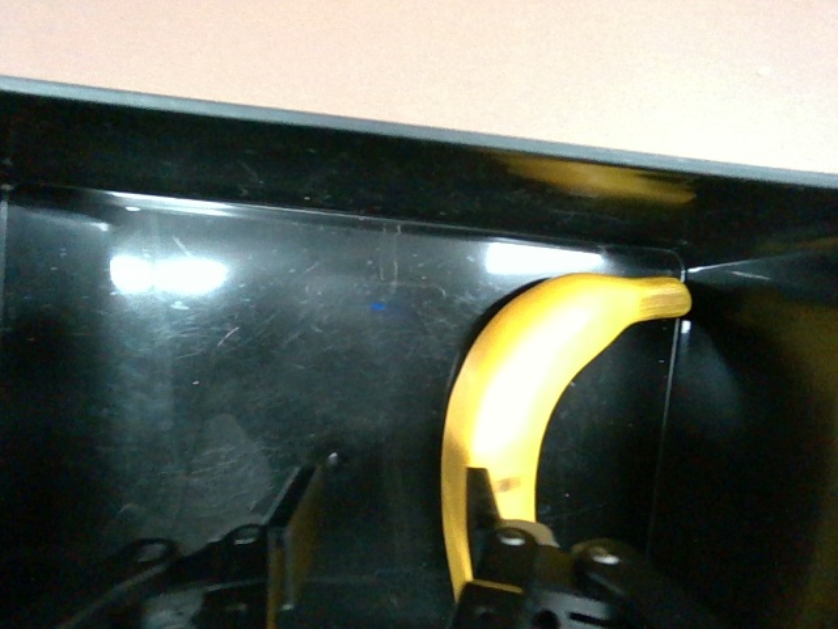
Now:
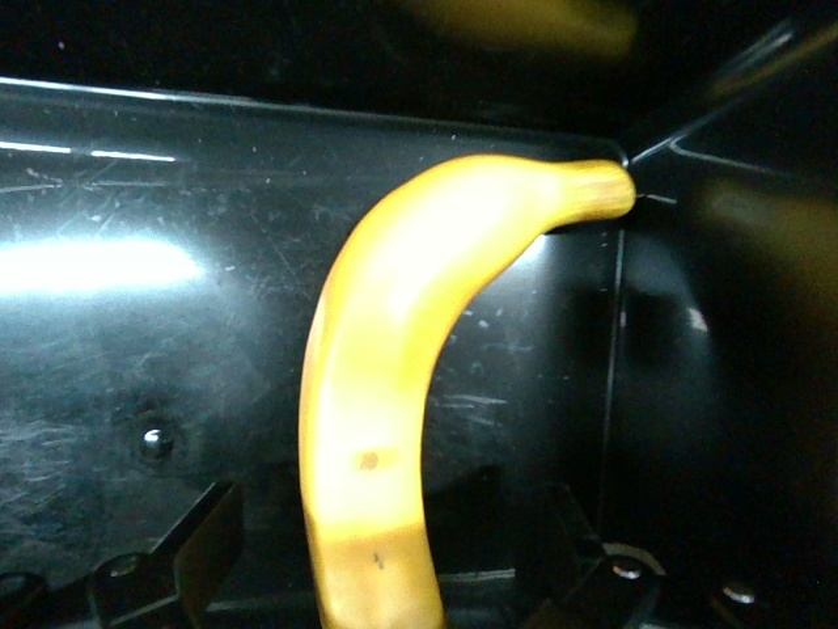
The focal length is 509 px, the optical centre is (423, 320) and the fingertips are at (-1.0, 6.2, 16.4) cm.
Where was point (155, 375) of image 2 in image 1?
[339, 413]
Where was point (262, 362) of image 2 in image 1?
[413, 406]
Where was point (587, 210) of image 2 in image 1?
[656, 313]
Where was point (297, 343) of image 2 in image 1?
[439, 394]
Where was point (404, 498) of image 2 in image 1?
[524, 510]
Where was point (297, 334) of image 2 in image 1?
[439, 388]
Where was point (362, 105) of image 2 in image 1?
[494, 226]
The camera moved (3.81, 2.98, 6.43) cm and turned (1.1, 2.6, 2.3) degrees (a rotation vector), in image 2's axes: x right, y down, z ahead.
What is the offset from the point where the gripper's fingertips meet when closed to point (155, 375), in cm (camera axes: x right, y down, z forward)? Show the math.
In image 1: (339, 413)
Lens distortion: small
Without the rotation = (339, 413) rotated by (-1.1, -2.6, -2.3) degrees = (319, 428)
Parallax in x = 319 - 155 = 164 px
Pixels from centre = 319 - 423 = -104 px
Depth = (focal length * move right - pixels from centre * move ahead) / parallax = (509 * 3.81 - (-104) * 6.43) / 164 = (1939.29 - (-668.72)) / 164 = 2608.01 / 164 = 15.9 cm
Right of the camera = (x - centre x) * depth / focal length = (155 - 423) * 15.9 / 509 = -8.4 cm
Down from the camera = (y - centre y) * depth / focal length = (375 - 320) * 15.9 / 509 = 1.7 cm
From the fingertips = (right, down, depth) - fingertips = (-8.4, 1.7, 15.9) - (-1.0, 6.2, 16.4) = (-7.4, -4.5, -0.5) cm
Is that point where the fingertips would close? no
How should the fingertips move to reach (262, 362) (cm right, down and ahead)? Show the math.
In image 1: (413, 406)
Lens distortion: small
Without the rotation = (413, 406) rotated by (-1.1, -2.6, -2.3) degrees = (393, 417)
Parallax in x = 393 - 262 = 131 px
Pixels from centre = 393 - 423 = -30 px
Depth = (focal length * move right - pixels from centre * move ahead) / parallax = (509 * 3.81 - (-30) * 6.43) / 131 = (1939.29 - (-192.9)) / 131 = 2132.19 / 131 = 16.3 cm
Right of the camera = (x - centre x) * depth / focal length = (262 - 423) * 16.3 / 509 = -5.2 cm
Down from the camera = (y - centre y) * depth / focal length = (362 - 320) * 16.3 / 509 = 1.3 cm
From the fingertips = (right, down, depth) - fingertips = (-5.2, 1.3, 16.3) - (-1.0, 6.2, 16.4) = (-4.2, -4.9, -0.1) cm
Is that point where the fingertips would close? no
